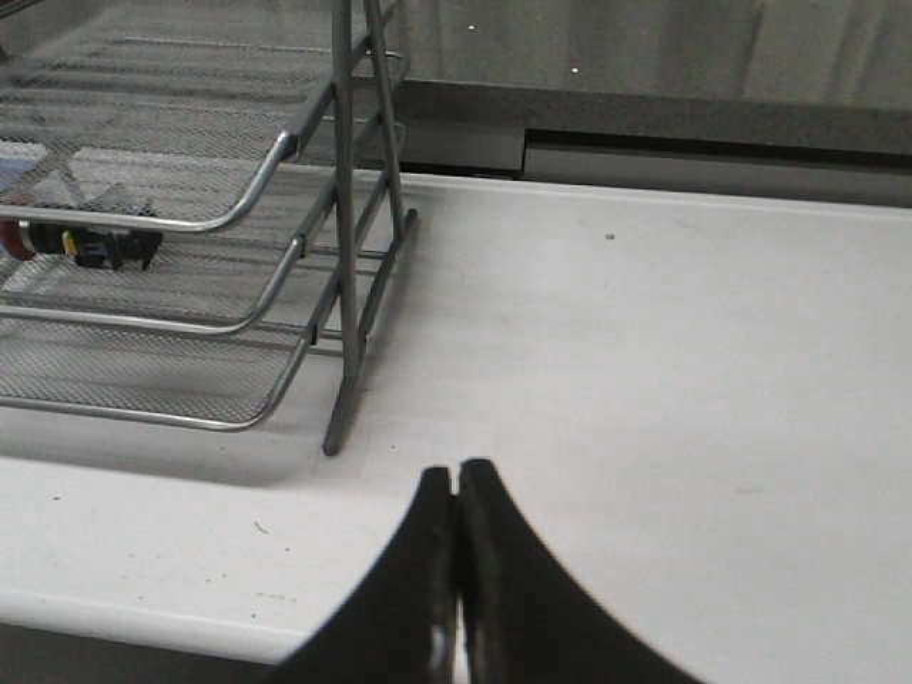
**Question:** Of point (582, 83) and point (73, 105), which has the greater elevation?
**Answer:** point (73, 105)

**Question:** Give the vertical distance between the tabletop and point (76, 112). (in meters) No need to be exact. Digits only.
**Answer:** 0.15

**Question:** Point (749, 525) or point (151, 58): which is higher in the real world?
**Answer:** point (151, 58)

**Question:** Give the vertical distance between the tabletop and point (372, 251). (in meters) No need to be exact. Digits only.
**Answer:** 0.02

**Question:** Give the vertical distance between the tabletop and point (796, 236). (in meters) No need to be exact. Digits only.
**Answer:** 0.00

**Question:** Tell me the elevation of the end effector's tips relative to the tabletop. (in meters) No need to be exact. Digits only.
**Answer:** 0.23

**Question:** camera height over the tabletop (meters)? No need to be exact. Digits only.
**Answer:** 0.33

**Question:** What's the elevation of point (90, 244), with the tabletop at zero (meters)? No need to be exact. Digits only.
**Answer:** 0.12

